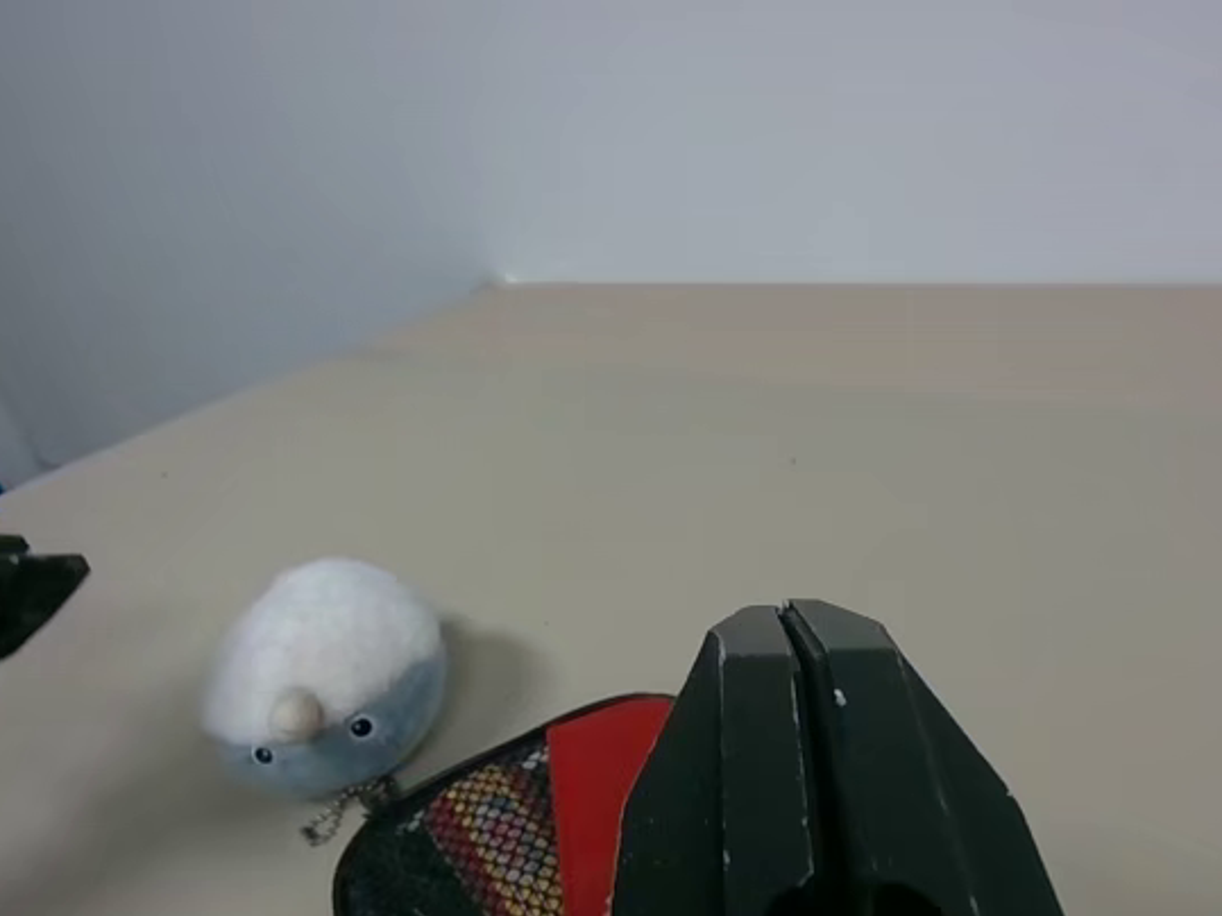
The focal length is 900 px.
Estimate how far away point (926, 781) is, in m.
0.066
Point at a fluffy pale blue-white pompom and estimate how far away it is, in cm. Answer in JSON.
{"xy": [327, 685], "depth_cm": 26.2}
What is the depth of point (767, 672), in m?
0.077
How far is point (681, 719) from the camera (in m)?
0.075
